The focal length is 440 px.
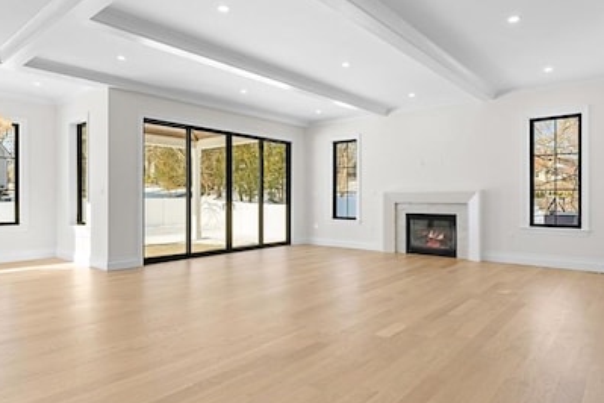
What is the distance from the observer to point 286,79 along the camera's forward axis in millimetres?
6351

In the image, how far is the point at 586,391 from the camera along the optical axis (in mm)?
2361

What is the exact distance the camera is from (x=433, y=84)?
6726mm

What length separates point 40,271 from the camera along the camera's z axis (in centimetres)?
660

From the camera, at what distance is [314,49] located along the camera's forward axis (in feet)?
17.4

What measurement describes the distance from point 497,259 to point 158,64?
5.90 m

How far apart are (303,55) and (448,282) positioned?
3332 mm

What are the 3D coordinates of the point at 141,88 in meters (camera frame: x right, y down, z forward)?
(-2.46, -1.73, 6.99)

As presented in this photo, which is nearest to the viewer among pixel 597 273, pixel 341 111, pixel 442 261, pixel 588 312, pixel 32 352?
pixel 32 352

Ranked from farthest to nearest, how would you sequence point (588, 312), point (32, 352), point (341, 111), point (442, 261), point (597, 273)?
point (341, 111), point (442, 261), point (597, 273), point (588, 312), point (32, 352)

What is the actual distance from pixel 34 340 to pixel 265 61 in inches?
158

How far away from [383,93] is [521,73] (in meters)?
2.15

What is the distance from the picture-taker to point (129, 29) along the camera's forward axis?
176 inches

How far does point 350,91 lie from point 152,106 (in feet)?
10.7

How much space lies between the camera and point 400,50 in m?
4.88

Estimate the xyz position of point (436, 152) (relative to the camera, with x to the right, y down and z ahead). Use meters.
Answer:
(2.45, -0.89, 7.98)

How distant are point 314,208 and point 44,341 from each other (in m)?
7.06

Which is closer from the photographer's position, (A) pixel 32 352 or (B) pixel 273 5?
(A) pixel 32 352

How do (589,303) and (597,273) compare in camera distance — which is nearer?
(589,303)

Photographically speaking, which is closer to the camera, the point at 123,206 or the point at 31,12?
the point at 31,12

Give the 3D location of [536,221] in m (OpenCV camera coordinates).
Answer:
(3.73, 0.33, 6.90)

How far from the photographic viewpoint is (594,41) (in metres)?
4.88

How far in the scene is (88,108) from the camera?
23.9ft
